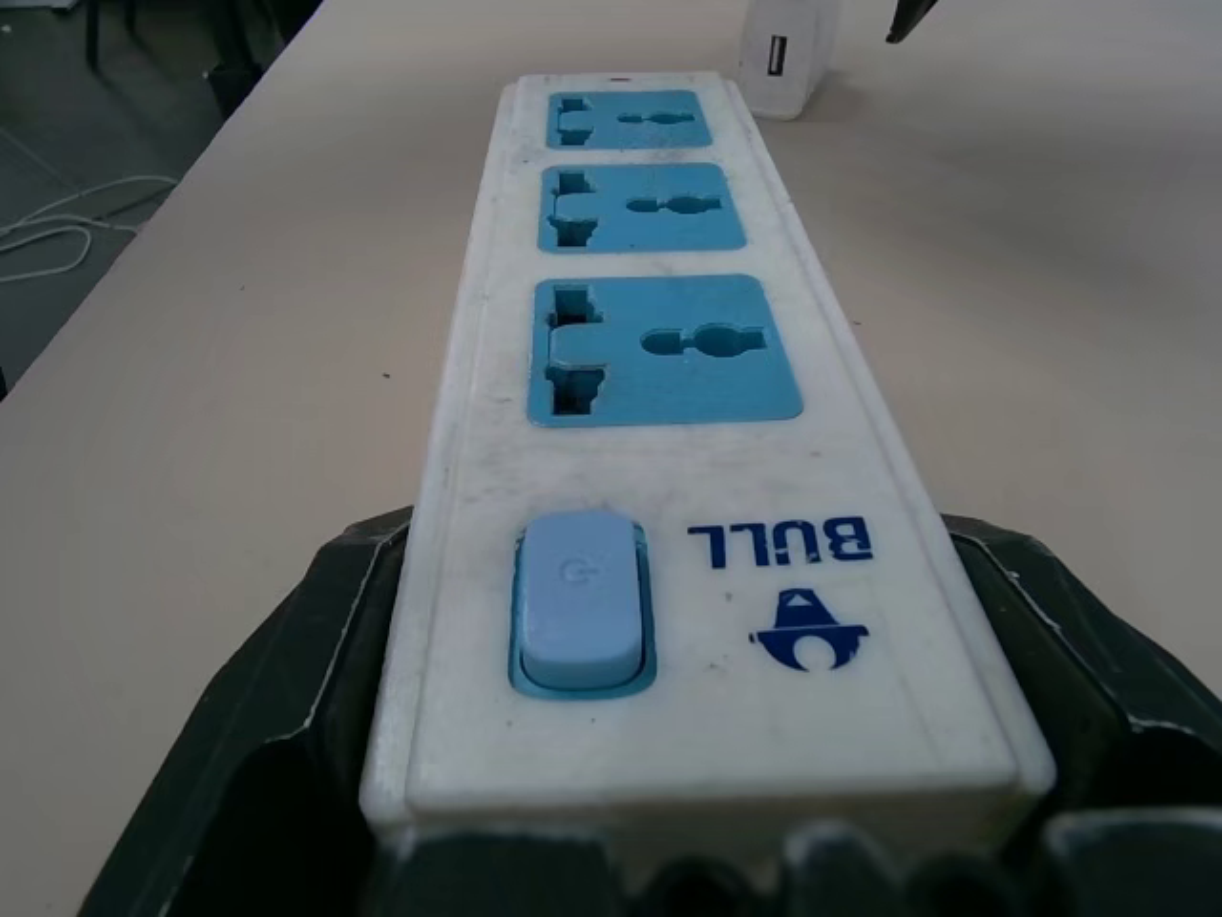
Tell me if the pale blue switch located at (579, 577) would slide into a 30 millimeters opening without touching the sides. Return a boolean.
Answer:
true
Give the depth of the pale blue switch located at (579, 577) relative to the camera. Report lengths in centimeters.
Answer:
6.7 centimeters
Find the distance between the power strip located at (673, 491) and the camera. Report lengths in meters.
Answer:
0.076 meters
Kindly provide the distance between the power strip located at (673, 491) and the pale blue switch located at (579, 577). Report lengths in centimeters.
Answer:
1.5 centimeters
